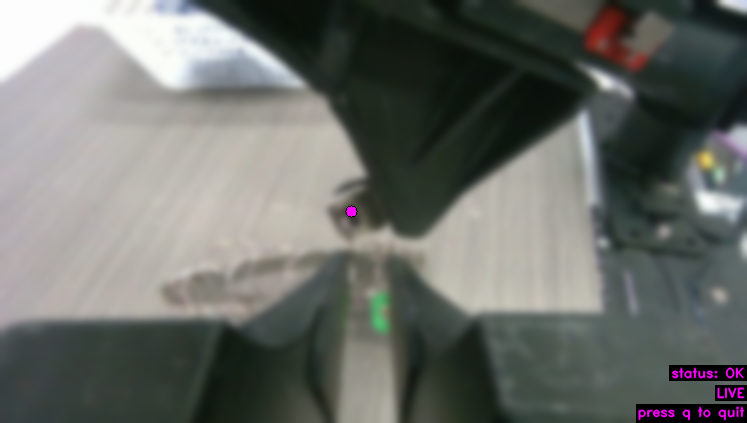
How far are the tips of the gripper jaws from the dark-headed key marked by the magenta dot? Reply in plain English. The separation between the fingertips and the dark-headed key marked by the magenta dot measures 1.0 in.
